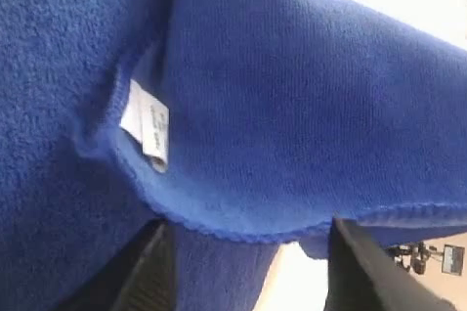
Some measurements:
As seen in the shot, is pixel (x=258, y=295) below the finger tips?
Yes.
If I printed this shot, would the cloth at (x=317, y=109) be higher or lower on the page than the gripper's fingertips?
In the shot, the cloth at (x=317, y=109) appears higher than the gripper's fingertips.
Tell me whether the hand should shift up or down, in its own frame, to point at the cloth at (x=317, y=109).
Move up.
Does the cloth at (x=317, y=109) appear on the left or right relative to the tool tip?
Right, no doubt.
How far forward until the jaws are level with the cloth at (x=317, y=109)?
The cloth at (x=317, y=109): 3.9 cm.
